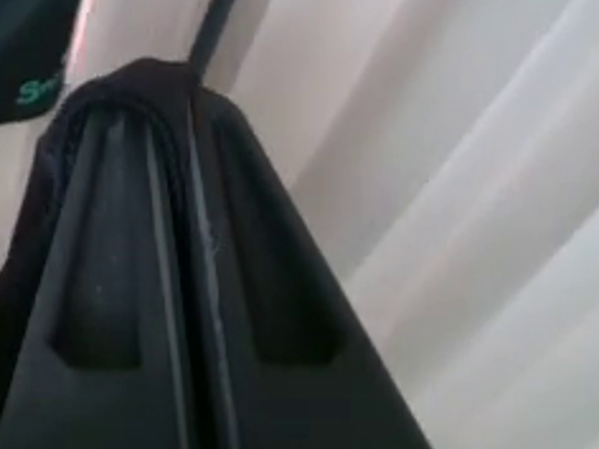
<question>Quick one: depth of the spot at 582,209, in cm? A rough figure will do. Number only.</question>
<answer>95</answer>
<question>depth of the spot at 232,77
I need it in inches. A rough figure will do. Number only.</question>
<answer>36</answer>
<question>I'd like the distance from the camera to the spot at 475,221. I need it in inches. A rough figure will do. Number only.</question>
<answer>40</answer>
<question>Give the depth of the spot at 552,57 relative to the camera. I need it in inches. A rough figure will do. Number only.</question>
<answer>33</answer>
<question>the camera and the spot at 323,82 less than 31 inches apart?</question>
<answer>No.</answer>
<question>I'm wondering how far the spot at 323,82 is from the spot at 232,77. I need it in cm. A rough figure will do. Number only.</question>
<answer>13</answer>
